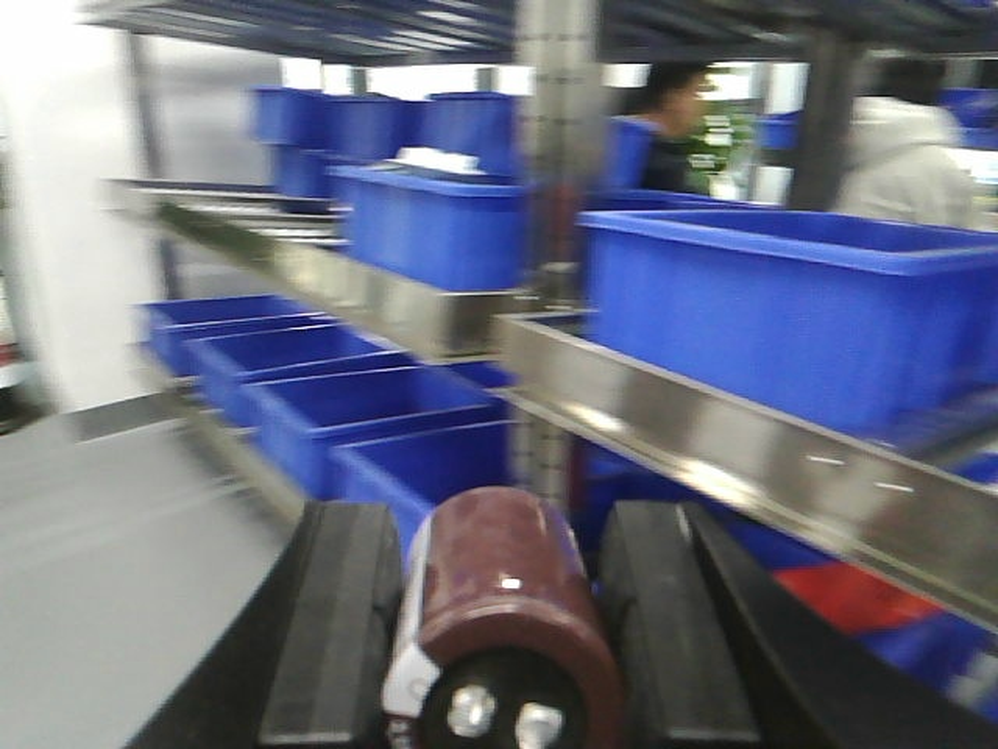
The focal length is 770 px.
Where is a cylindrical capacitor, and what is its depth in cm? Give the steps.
Position in the image: (507, 599)
Endpoints: (399, 617), (598, 617)
Size in the image = 598 − 399 = 199 px
Actual size ≈ 2.5 cm
Distance from the camera = focal length × actual size ÷ size in the image = 770 × 2.5 ÷ 199 = 9.7 cm
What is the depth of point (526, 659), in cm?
9.4
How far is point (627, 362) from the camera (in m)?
0.815
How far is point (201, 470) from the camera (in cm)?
236.0
